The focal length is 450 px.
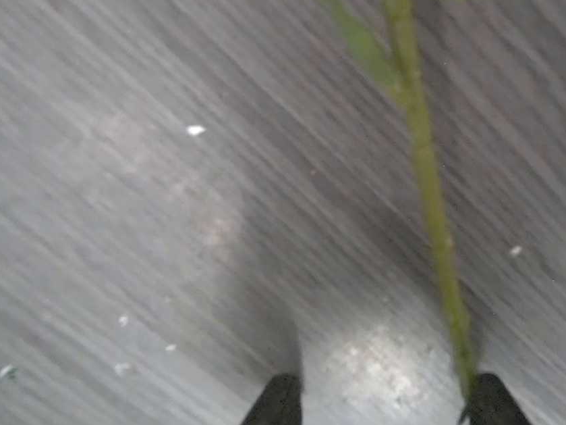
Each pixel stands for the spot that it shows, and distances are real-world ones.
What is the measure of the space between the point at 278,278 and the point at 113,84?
47 mm

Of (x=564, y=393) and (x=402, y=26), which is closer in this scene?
(x=402, y=26)

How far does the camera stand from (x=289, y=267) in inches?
3.90

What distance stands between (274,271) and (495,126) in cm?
5.3

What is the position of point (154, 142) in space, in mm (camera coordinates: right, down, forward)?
(-23, -13, 93)

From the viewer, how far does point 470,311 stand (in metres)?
0.097

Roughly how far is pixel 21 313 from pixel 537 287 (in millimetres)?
109

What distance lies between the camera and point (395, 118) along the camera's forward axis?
3.30 inches

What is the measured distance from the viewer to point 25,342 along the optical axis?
114 mm

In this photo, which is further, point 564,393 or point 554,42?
point 564,393

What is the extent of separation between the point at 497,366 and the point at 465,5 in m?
0.075

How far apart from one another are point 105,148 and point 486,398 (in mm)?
84

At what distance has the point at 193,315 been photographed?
10.6 cm

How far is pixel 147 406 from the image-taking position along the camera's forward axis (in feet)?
0.383

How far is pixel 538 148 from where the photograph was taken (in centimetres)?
8.2

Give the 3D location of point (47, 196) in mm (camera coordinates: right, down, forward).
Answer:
(-44, -4, 100)

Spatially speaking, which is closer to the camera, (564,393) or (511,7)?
(511,7)

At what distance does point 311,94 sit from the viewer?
0.278 feet

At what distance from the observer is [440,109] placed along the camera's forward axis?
82 millimetres

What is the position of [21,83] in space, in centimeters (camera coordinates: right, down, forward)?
(-4.6, -2.3, 9.2)
